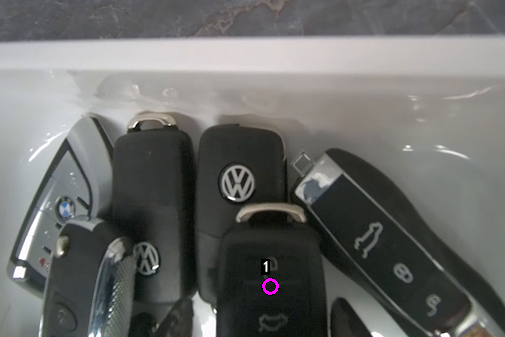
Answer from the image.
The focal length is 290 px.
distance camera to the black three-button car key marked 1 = 8 cm
